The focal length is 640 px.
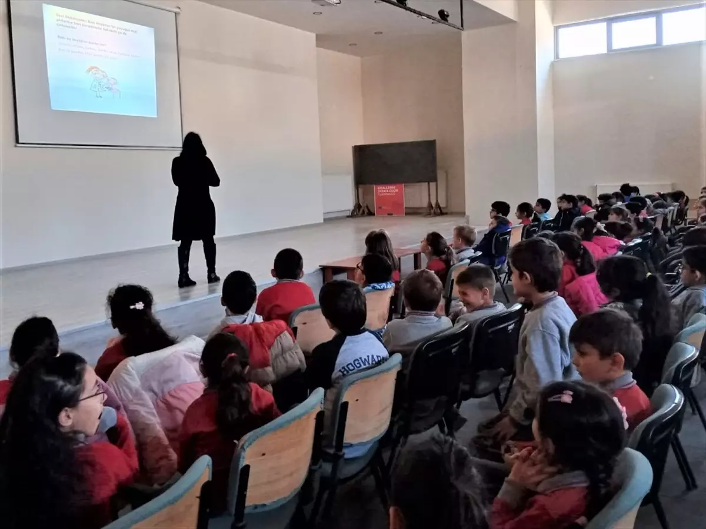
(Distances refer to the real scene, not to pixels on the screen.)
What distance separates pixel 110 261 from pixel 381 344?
592cm

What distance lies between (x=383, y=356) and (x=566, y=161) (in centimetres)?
1017

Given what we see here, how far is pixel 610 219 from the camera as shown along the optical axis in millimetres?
5680

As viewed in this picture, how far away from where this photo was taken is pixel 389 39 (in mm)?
11812

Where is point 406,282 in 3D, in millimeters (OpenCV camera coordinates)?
(225, 76, 2713)

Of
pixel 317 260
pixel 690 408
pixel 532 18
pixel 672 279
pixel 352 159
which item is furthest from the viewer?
pixel 352 159

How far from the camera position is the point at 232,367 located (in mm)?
1691

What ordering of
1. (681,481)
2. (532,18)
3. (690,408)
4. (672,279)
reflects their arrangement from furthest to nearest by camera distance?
(532,18) → (672,279) → (690,408) → (681,481)

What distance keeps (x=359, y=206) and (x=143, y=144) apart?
20.5ft

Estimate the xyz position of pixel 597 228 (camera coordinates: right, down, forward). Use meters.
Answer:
(1.81, -0.27, 4.76)

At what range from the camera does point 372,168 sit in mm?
13633

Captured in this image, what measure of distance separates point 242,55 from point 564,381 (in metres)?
9.19

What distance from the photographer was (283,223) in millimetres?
10789

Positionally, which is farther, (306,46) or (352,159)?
(352,159)

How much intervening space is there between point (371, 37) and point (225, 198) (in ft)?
14.0

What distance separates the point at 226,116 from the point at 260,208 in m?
1.58

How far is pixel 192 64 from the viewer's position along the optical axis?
8.84m

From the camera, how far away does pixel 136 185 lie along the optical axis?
8266mm

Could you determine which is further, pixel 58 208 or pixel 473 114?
pixel 473 114

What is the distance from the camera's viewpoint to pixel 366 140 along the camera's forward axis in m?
14.0

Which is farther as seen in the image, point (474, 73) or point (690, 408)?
point (474, 73)

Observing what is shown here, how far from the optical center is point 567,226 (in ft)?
23.1

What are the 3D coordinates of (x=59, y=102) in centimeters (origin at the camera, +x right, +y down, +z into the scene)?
(-331, -183, 725)
